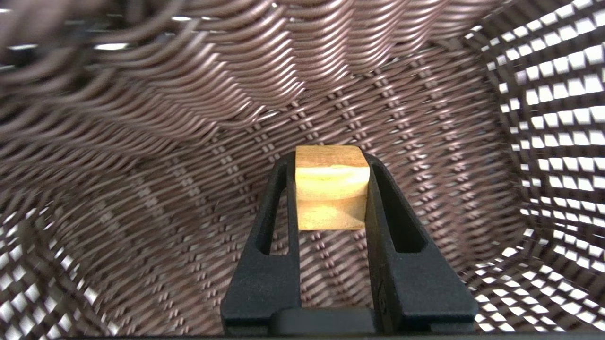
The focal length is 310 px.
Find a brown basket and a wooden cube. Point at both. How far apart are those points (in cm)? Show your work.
Brown basket: pixel (162, 93), depth ≈ 9.9 cm
Wooden cube: pixel (332, 168), depth ≈ 10.3 cm
Difference in the image plane ≈ 6.1 cm
Depth difference = 10.3 − 9.9 = 0.4 cm
Total distance = √(difference in the image plane² + depth difference²) = √(6.1² + 0.4²) = 6.1 cm
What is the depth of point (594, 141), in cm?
12.2
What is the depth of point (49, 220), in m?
0.15
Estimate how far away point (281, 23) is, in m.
0.08
